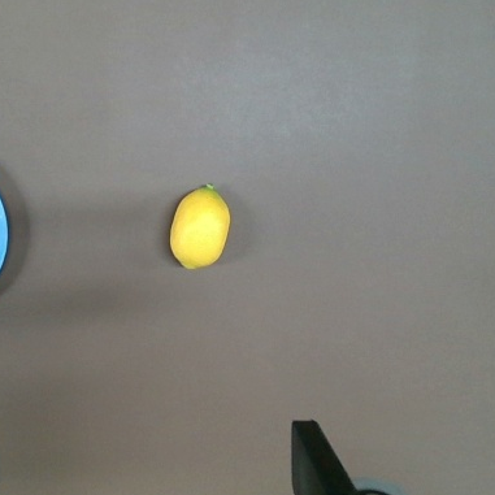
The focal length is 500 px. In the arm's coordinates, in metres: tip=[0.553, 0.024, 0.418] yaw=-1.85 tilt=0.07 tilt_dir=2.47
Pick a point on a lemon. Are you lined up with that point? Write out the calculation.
Lemon: at (199, 230)
Going straight down, the gripper lands at: (175, 235)
Gap right in the picture ≈ 0.026 m
Gap up in the picture ≈ 0.007 m
Picture right, in the arm's axes = (cos(yaw), sin(yaw)) = (cos(-1.85), sin(-1.85)) = (-0.276, -0.961)
Picture up, in the arm's axes = (-sin(yaw), cos(yaw)) = (0.961, -0.276)
Move = gap right · picture right + gap up · picture up = 0.026 · (-0.276, -0.961) + 0.007 · (0.961, -0.276) = (0.000, -0.027) m
Goal = tip + move = (0.553, 0.024) + (0.000, -0.027) = (0.553, -0.003) m
Length of the move = √(0.000² + (-0.027)²) = 0.027 m
Lined up (within 0.02 m)? 0.027 ≥ 0.02, so no
